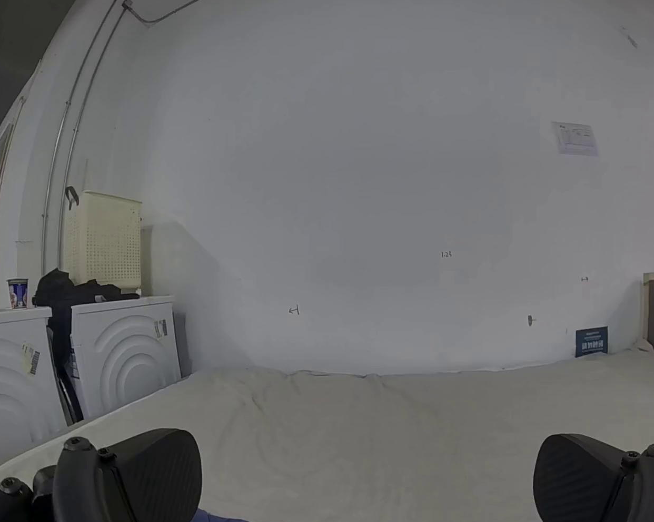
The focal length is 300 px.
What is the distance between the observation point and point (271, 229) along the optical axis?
1329mm

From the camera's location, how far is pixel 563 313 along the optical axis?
37.45 inches

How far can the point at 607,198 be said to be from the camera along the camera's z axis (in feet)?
2.989

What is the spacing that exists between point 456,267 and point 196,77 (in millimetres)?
1857

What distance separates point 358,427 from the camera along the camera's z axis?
0.656 meters

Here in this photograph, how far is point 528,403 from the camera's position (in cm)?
61.4

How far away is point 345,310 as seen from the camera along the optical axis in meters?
1.210

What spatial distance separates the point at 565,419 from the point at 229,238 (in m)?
1.450

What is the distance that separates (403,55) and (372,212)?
32.25 inches

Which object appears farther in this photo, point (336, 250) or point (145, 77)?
point (145, 77)

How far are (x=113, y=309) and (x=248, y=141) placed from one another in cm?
97.3

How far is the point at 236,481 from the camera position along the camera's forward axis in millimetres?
449

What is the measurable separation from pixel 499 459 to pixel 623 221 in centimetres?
123.7

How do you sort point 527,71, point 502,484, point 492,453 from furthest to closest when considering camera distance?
point 527,71, point 492,453, point 502,484

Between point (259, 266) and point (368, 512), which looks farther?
point (259, 266)

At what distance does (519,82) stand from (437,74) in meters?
0.397

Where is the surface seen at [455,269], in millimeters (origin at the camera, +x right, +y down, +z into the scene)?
(499, 28, 1098)

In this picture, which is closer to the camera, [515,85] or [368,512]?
[368,512]

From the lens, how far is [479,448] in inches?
18.64

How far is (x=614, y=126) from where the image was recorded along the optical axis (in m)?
0.896

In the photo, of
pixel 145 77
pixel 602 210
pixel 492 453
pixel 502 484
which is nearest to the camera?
pixel 502 484

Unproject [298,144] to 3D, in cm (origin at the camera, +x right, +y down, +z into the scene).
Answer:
(-14.2, -53.5, 131.9)

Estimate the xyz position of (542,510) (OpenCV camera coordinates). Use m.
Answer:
(0.063, 0.076, 0.052)
